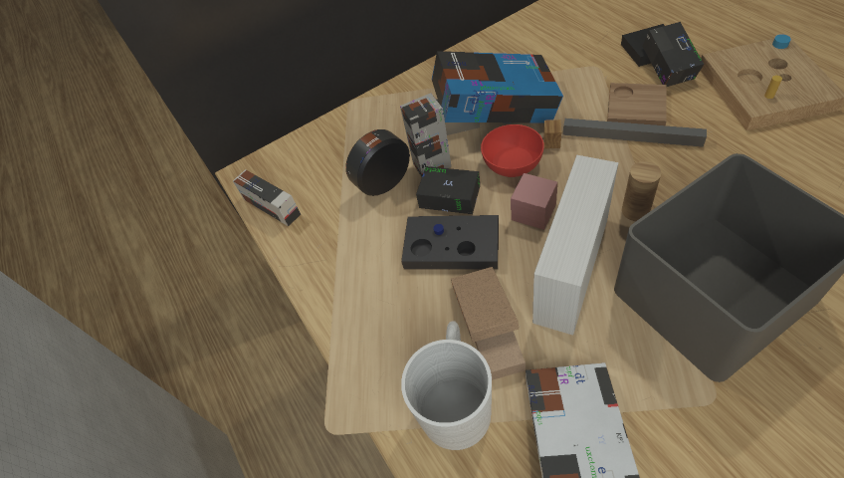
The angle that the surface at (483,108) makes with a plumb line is 0°.
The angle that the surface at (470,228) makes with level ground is 0°.
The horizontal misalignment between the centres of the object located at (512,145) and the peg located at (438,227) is 6.1 in.
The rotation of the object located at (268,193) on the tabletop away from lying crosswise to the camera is 37°.
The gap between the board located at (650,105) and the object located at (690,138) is 0.6 in.
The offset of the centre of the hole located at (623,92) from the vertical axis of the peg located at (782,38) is 9.0 in.
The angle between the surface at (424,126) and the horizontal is 90°.
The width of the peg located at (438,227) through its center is 0.5 in.
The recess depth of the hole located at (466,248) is 0.6 in.
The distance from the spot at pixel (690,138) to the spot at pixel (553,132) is 6.8 in.
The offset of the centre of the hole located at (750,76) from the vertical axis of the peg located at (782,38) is 3.3 in.
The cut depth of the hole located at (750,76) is 0.3 in.
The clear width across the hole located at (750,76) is 1.2 in.
